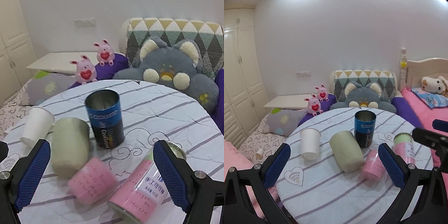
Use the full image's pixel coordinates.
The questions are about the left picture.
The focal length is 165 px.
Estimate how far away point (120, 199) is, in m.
0.185
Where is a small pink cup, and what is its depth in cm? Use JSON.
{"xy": [93, 179], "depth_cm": 23.1}
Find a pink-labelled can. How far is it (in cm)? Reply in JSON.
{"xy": [140, 192], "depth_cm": 18.6}
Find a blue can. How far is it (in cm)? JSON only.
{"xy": [105, 121], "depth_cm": 29.0}
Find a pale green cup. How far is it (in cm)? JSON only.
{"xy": [69, 148], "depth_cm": 28.3}
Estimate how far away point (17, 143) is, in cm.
38.9
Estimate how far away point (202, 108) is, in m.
0.372
